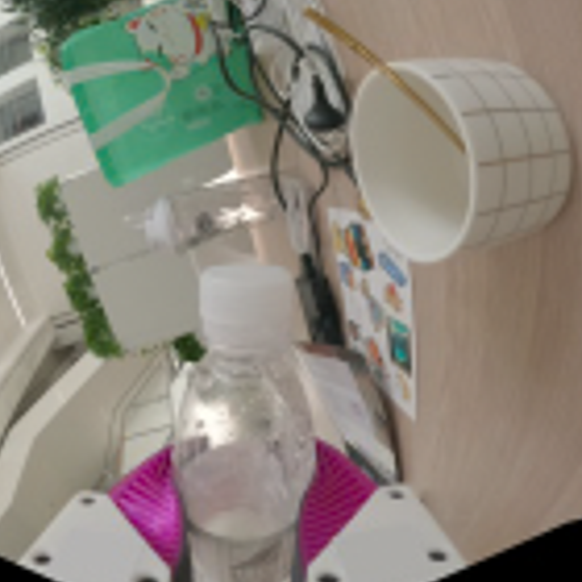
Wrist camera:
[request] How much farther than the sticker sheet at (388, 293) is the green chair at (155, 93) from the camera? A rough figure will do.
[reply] The range offset of the green chair at (155, 93) beyond the sticker sheet at (388, 293) is 7 centimeters.
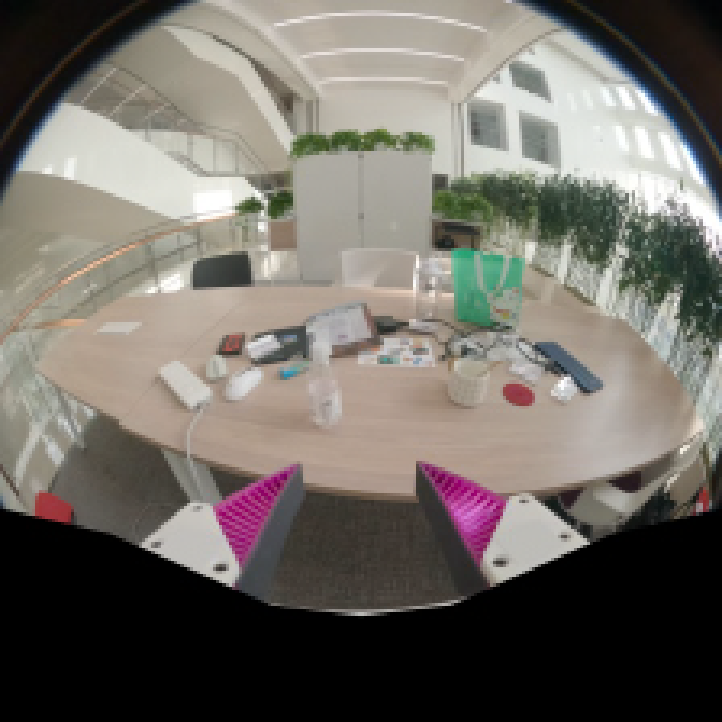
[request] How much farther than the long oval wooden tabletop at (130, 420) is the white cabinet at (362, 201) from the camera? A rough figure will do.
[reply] The range offset of the white cabinet at (362, 201) beyond the long oval wooden tabletop at (130, 420) is 212 centimeters.
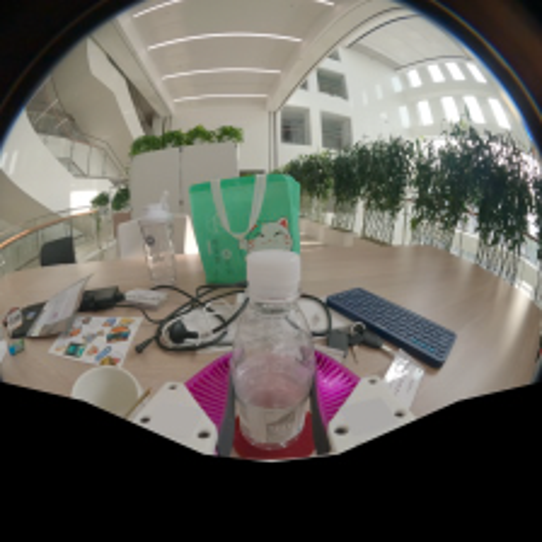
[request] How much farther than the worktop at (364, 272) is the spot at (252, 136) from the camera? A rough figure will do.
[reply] The range offset of the spot at (252, 136) beyond the worktop at (364, 272) is 492 centimeters.
